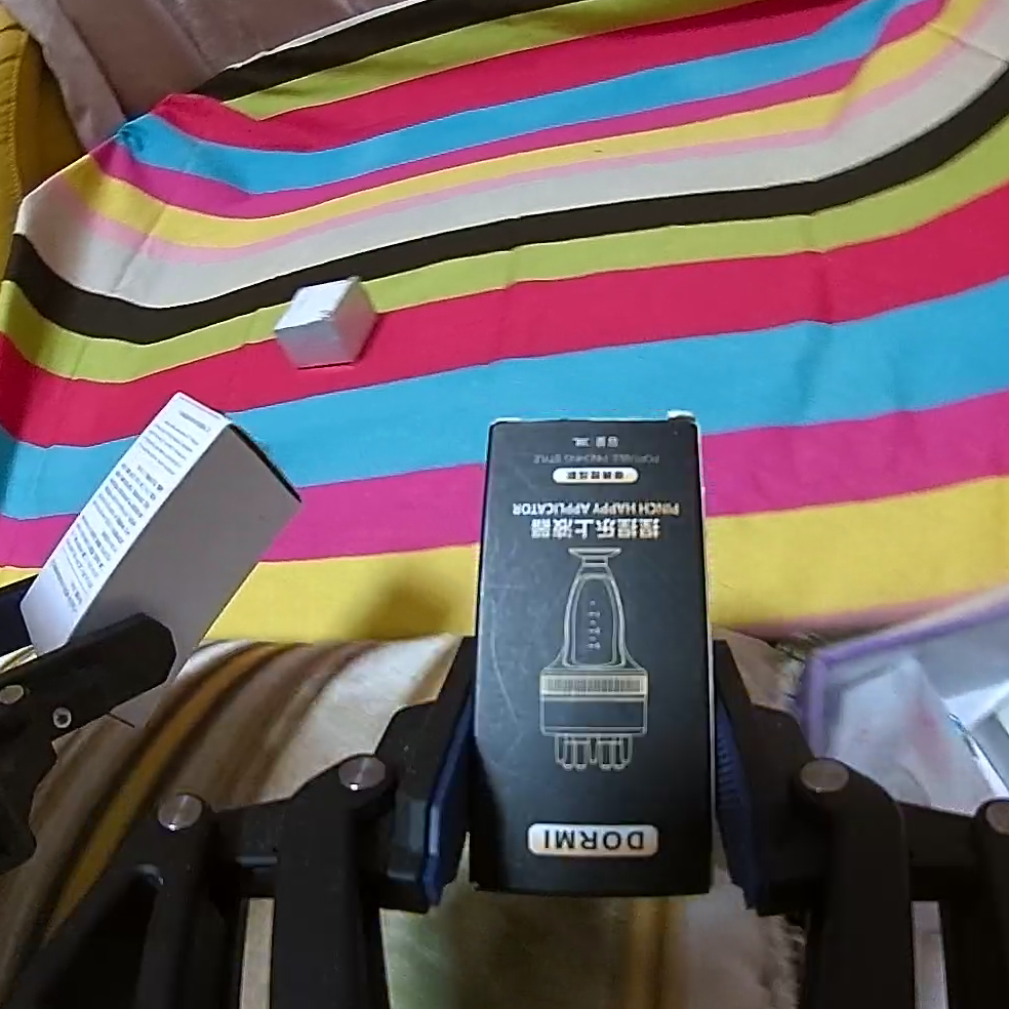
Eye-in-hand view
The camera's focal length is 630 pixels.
To pick up the black DORMI box at (595, 640), how wide is it across, in cm?
around 3.6 centimeters

Which one's further back, the small white cube box at (327, 325) or the black DORMI box at (595, 640)?
the small white cube box

